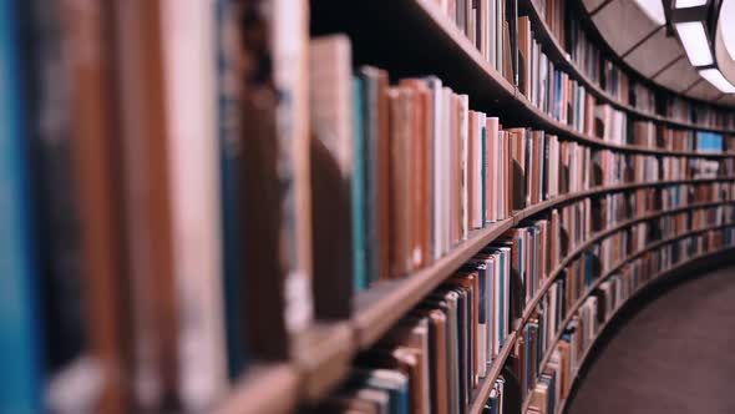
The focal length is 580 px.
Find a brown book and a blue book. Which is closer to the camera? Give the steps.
Brown book: at (331, 175), depth ~ 54.2 cm
Blue book: at (358, 187), depth ~ 60.4 cm
Compare the depths: 54.2 < 60.4
Closer to the camera: brown book
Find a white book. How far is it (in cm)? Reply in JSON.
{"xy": [436, 165], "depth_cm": 76.7}
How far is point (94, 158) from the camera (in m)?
0.352
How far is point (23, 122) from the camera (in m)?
0.332
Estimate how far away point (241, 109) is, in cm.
41.7
